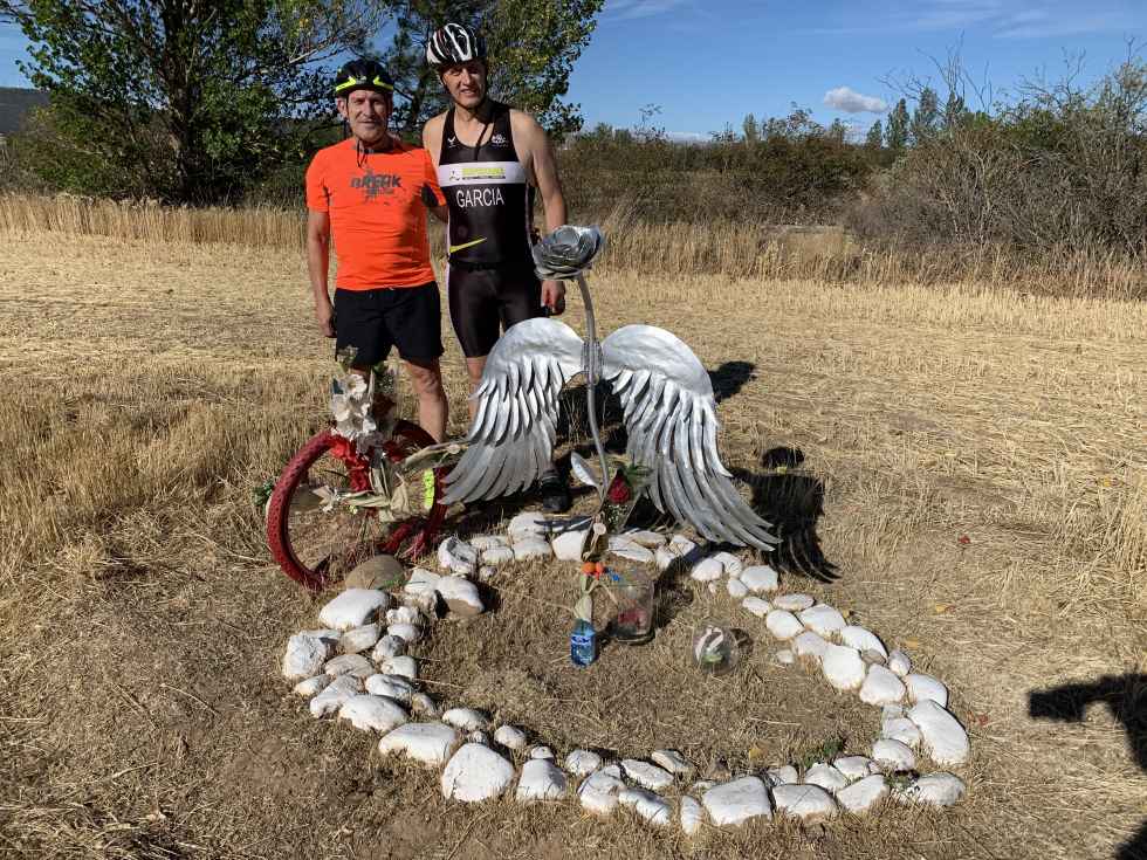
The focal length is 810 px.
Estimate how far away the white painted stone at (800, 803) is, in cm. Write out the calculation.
Edge pixels: (773, 802), (835, 802)
Real size ≈ 18.1 cm
Apparent size = 835 − 773 = 62 px
Distance = focal length × real size / apparent size = 810 × 18.1 / 62 = 236.5 cm
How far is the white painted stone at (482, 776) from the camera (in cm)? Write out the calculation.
Edge pixels: (441, 774), (515, 774)
Real size ≈ 21.9 cm
Apparent size = 515 − 441 = 74 px
Distance = focal length × real size / apparent size = 810 × 21.9 / 74 = 239.7 cm
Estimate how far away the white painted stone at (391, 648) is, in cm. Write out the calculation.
Edge pixels: (370, 657), (406, 642)
Real size ≈ 14.1 cm
Apparent size = √((406 − 370)² + (657 − 642)²) = 39 px
Distance = focal length × real size / apparent size = 810 × 14.1 / 39 = 292.8 cm
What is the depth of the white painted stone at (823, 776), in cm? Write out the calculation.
Edge pixels: (807, 769), (847, 784)
Real size ≈ 13.1 cm
Apparent size = √((847 − 807)² + (784 − 769)²) = 43 px
Distance = focal length × real size / apparent size = 810 × 13.1 / 43 = 246.8 cm
